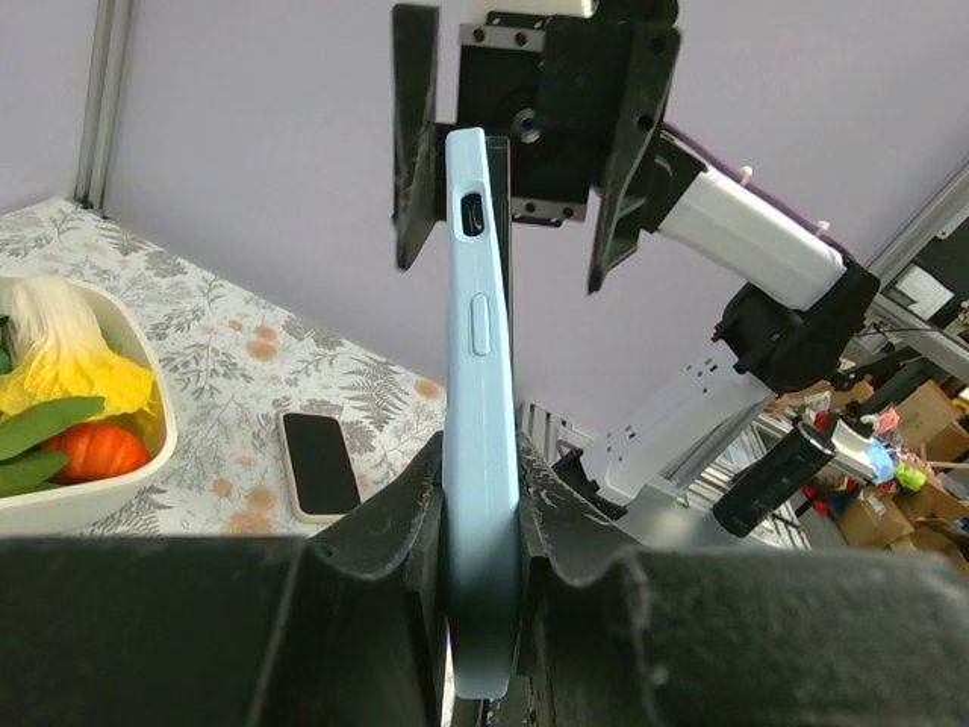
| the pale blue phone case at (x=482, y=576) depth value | 9.3 centimetres. |
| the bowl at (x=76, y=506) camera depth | 44.8 centimetres. |
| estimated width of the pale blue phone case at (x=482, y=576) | 1.2 centimetres. |
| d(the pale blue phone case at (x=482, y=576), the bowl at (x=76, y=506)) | 47.9 centimetres. |
